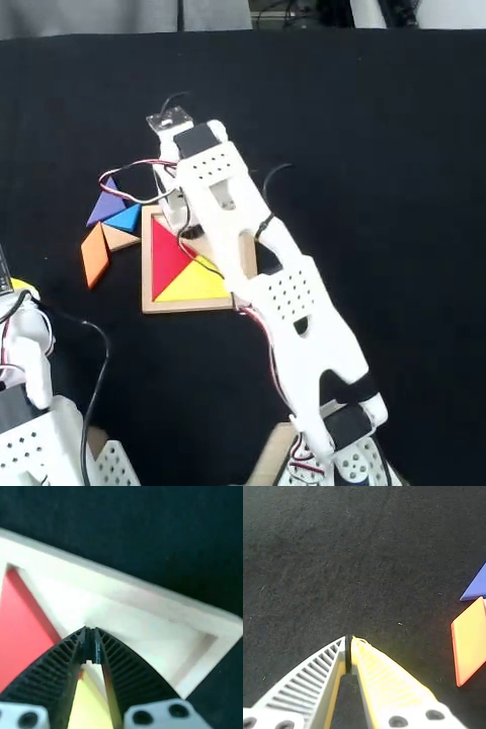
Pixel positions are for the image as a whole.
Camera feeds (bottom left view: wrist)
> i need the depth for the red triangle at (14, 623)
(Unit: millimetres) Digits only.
116
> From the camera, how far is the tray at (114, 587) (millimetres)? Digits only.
104
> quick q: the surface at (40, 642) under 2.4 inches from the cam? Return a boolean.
false
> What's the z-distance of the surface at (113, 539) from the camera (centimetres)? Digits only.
9.7
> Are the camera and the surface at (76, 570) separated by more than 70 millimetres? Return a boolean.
true
